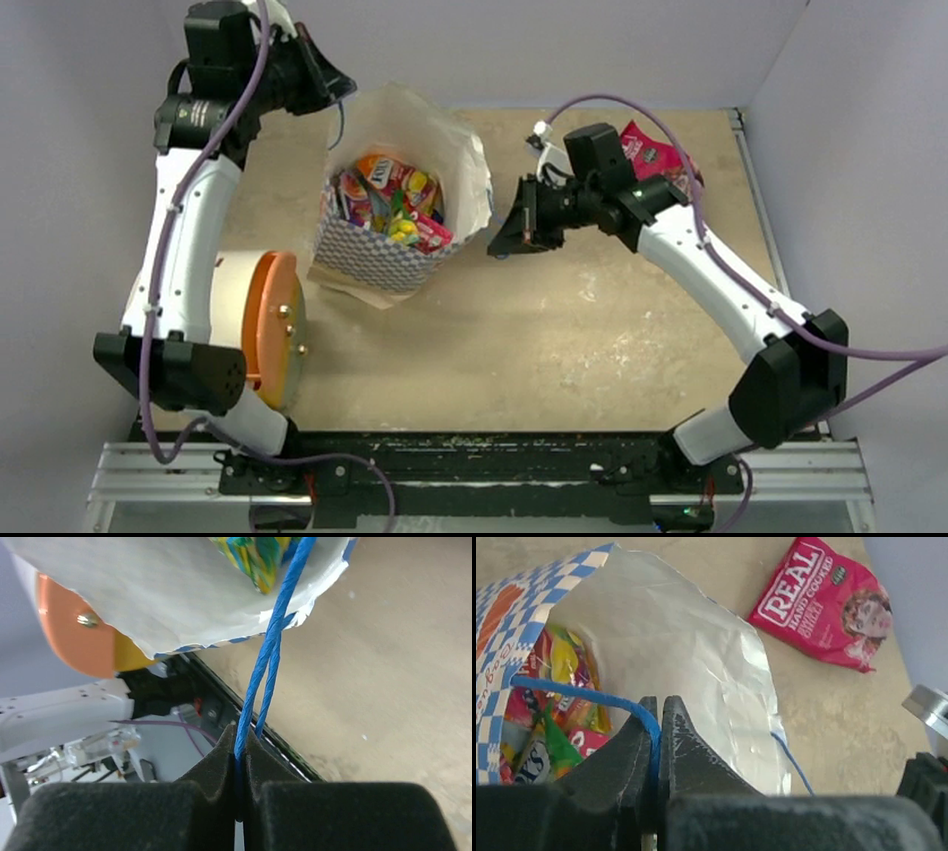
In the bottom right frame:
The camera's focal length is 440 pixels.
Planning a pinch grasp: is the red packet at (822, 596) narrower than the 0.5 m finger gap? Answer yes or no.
Yes.
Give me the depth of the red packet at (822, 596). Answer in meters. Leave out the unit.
0.671
